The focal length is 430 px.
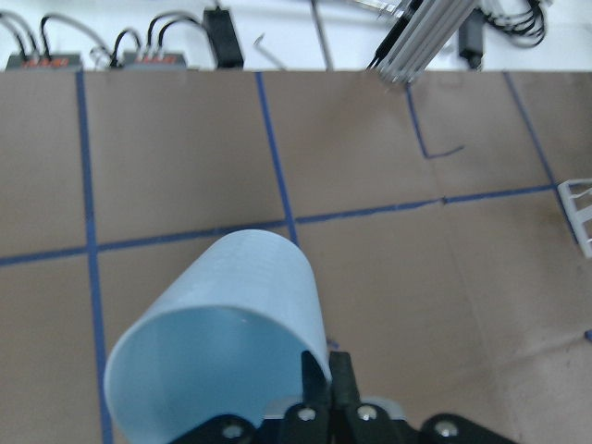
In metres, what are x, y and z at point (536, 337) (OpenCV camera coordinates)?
(0.344, 0.164, 0.618)

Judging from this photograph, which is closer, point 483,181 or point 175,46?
point 483,181

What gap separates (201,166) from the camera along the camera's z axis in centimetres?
56.4

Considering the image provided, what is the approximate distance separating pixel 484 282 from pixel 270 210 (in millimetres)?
329

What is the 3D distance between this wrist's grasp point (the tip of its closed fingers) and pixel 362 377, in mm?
386

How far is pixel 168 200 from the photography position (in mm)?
532

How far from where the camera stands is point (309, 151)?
0.622 m

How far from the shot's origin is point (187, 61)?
830 mm

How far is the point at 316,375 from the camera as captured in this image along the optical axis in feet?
0.454

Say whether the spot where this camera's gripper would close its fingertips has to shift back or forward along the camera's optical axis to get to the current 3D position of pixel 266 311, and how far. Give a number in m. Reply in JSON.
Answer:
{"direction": "back", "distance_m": 0.030}

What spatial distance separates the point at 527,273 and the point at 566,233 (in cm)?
12.2

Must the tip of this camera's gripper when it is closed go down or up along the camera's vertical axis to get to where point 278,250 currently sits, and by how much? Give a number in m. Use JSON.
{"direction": "up", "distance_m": 0.046}

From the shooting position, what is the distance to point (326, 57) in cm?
102.6

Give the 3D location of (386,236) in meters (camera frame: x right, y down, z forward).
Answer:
(0.125, 0.018, 0.609)

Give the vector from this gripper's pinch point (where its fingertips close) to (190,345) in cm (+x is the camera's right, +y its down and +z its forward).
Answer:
(-5.8, -0.7, 1.9)

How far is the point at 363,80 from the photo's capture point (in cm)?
68.9

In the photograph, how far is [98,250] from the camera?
1.581ft

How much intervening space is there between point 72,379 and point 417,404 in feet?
1.270

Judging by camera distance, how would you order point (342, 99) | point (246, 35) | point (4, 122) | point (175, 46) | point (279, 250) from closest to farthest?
point (279, 250) → point (4, 122) → point (342, 99) → point (175, 46) → point (246, 35)

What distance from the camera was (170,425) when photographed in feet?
0.505

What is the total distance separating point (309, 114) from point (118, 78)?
0.267 meters

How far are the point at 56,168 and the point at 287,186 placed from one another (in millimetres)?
282

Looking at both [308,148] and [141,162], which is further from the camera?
[308,148]

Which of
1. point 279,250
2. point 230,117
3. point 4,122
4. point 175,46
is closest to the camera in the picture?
point 279,250

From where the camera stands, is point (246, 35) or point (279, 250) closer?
point (279, 250)

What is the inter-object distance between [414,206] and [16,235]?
0.513 m

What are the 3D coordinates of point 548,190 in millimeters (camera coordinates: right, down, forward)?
(428, -58, 731)
